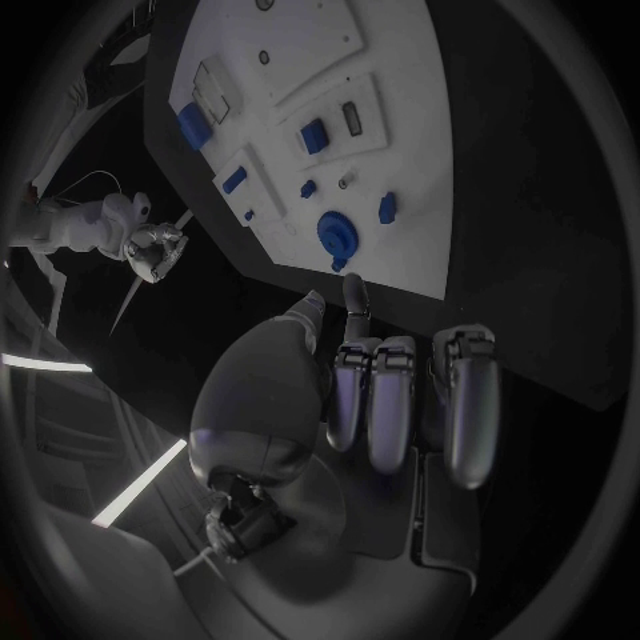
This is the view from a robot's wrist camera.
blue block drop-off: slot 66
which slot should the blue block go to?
slot 66
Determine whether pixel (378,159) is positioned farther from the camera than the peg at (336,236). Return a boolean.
False
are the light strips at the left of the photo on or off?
on
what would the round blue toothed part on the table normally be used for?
turning or meshing as a gear
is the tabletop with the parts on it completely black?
no, the tabletop is white.
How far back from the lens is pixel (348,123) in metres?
0.119 metres.
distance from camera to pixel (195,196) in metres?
0.426 metres.
